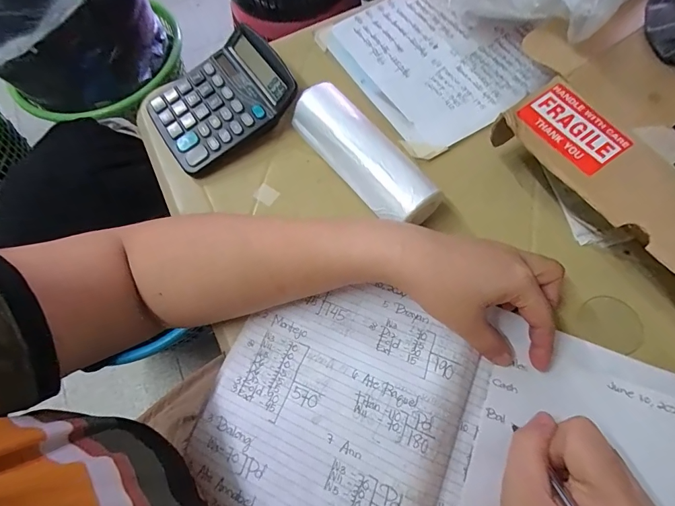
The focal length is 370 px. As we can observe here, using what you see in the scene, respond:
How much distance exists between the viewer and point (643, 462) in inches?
10.50

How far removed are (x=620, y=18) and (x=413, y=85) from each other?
0.609 ft

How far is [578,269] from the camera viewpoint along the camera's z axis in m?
0.329

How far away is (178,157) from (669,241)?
0.418 meters

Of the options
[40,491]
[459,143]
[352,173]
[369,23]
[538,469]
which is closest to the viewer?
[40,491]

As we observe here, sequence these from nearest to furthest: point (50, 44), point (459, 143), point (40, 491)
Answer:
point (40, 491), point (459, 143), point (50, 44)

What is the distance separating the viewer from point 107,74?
88.4 centimetres

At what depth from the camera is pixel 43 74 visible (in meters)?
0.848

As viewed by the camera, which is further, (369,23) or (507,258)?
(369,23)

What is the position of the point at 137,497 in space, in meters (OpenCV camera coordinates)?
(-0.115, 0.141, 0.216)

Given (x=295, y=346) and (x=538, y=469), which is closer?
(x=538, y=469)

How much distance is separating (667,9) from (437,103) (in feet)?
0.634

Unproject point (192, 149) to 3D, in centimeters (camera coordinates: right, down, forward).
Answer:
(-14.7, -10.5, 38.0)

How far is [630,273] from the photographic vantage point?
324 millimetres

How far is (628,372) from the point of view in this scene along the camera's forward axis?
0.938ft

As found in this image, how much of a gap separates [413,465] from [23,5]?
1.023 m

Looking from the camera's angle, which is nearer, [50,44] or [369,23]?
[369,23]

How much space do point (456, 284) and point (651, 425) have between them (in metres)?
0.180

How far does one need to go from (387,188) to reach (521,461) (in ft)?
0.709

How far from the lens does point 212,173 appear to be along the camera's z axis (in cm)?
38.4

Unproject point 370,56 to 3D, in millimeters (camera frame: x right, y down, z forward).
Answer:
(38, -226, 430)

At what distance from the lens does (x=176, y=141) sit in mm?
385

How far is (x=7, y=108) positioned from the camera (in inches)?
41.53
